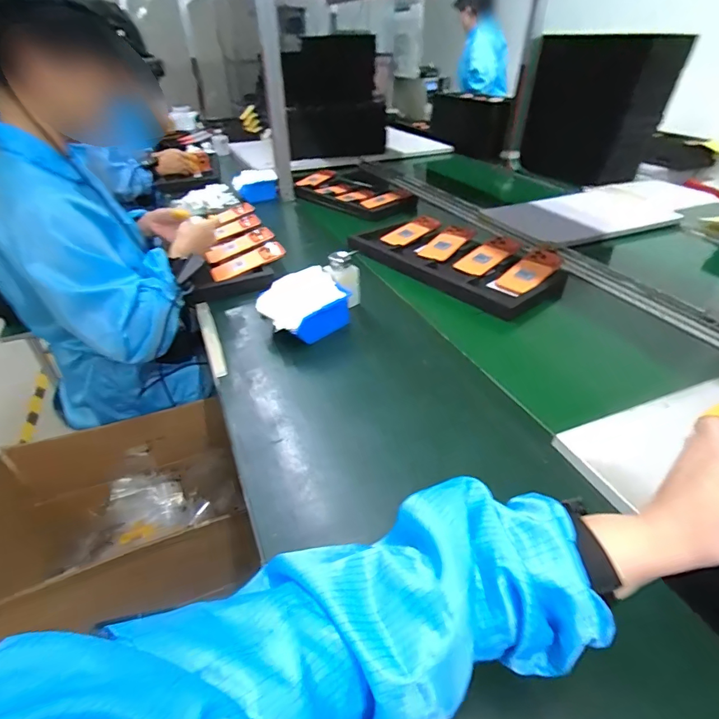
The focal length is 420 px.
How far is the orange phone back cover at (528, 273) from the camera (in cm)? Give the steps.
Edges: (501, 292), (555, 251)
True size ≈ 14.7 cm
Size in pixels = √((555 − 501)² + (292 − 251)²) = 68 px
Depth = focal length × true size / size in pixels = 420 × 14.7 / 68 = 90.8 cm
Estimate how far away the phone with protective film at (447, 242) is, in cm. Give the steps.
Edges: (425, 259), (467, 229)
True size ≈ 12.7 cm
Size in pixels = √((467 − 425)² + (259 − 229)²) = 52 px
Depth = focal length × true size / size in pixels = 420 × 12.7 / 52 = 102.6 cm
